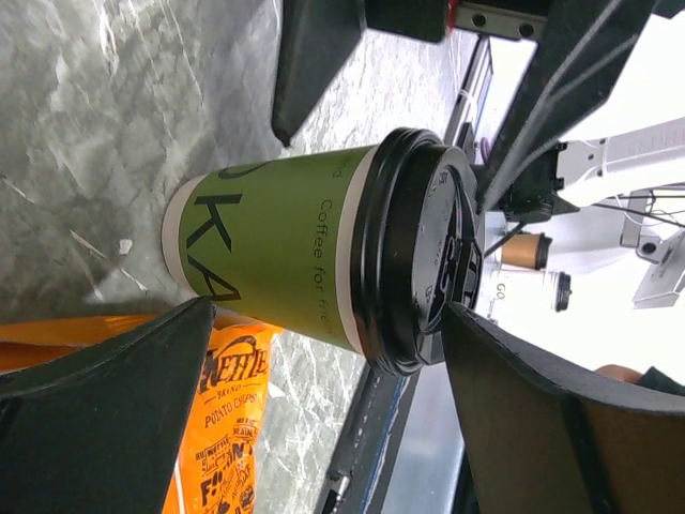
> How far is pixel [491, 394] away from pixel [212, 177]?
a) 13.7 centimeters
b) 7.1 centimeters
a
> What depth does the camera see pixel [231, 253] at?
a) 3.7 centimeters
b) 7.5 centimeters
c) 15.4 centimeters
c
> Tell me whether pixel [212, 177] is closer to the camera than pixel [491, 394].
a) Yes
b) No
b
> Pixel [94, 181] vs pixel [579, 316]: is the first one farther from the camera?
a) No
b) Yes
a
